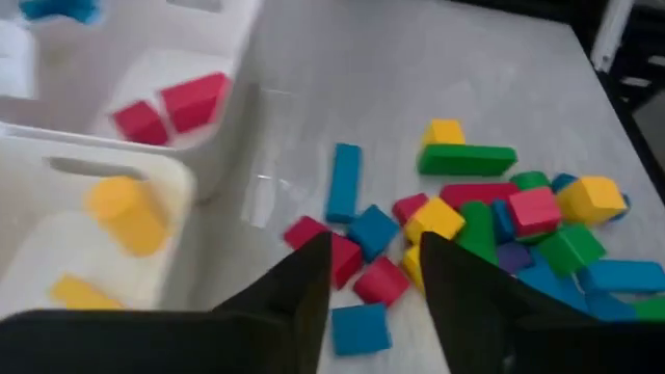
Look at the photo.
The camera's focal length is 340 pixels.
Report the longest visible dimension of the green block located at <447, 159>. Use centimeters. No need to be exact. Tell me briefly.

Estimated 9 cm.

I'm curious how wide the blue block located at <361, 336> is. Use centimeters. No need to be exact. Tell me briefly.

4 cm wide.

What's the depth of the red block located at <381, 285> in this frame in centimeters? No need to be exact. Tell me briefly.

Roughly 25 cm.

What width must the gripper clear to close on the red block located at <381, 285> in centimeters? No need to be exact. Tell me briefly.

The red block located at <381, 285>: about 4 cm.

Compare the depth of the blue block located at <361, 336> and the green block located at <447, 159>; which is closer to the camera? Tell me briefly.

Pretty sure it's the blue block.

